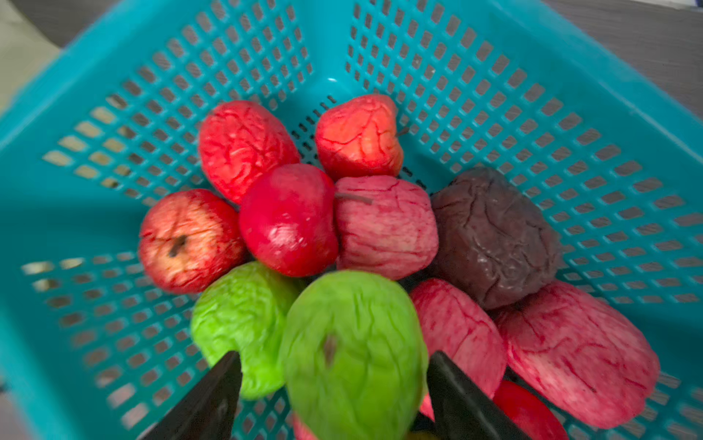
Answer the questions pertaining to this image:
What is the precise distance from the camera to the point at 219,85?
0.534 feet

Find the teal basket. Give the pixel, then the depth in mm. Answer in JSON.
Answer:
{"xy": [570, 114], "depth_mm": 115}

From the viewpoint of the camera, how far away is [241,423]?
8.0cm

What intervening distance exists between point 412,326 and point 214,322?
0.099 metres

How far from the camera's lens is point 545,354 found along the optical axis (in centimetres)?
13.0

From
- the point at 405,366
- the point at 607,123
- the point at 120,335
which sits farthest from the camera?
the point at 120,335

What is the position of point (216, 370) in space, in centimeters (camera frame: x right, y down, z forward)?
(-3.8, 4.2, 7.5)

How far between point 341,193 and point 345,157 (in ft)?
0.091

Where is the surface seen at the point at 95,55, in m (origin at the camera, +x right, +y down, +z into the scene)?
(-0.118, -0.074, 0.117)

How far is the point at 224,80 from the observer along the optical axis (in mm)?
173

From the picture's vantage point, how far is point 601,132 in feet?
0.362

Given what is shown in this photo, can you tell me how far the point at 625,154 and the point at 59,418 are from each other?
0.837 ft

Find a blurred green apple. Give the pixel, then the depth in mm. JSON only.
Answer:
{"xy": [353, 354], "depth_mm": 80}

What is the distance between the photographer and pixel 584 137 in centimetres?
11.7

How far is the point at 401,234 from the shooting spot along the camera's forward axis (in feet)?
0.443

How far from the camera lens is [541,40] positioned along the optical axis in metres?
0.106

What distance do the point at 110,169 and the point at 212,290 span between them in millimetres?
94

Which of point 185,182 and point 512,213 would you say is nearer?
point 512,213
